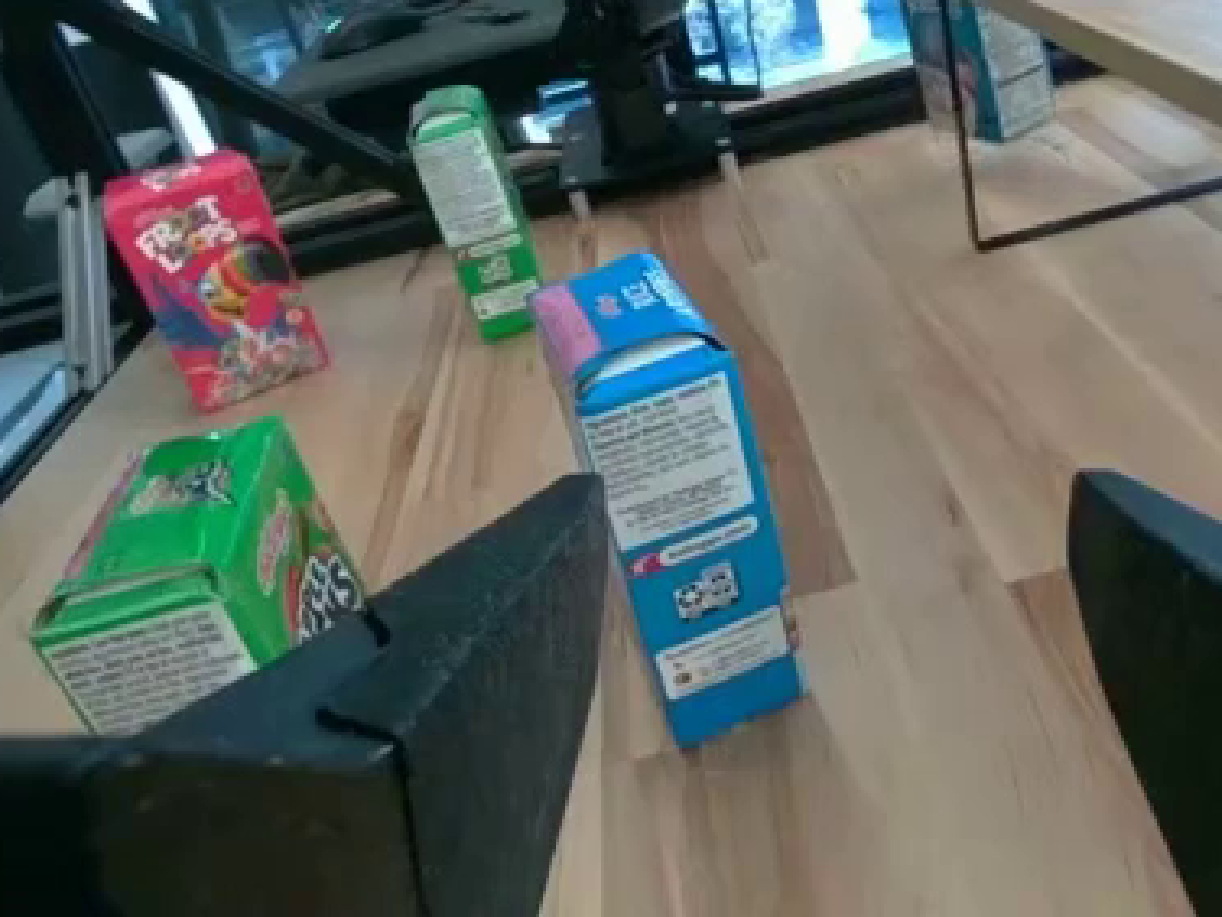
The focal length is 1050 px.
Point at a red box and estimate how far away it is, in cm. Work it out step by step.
Location: (186, 212)
Endpoints: (168, 167), (259, 389)
Apparent size = sqrt((259 - 168)^2 + (389 - 167)^2) = 240 px
True size: about 12.9 cm
Depth = focal length * true size / apparent size = 1050 * 12.9 / 240 = 56.4 cm
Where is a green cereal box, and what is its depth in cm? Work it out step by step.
Location: (476, 199)
Endpoints: (435, 89), (519, 329)
Apparent size = sqrt((519 - 435)^2 + (329 - 89)^2) = 254 px
True size: about 13.6 cm
Depth = focal length * true size / apparent size = 1050 * 13.6 / 254 = 56.2 cm
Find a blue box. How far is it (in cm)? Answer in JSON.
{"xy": [1002, 56], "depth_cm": 59.7}
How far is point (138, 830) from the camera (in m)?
0.04
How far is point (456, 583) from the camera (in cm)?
7.9
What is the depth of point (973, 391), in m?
0.44
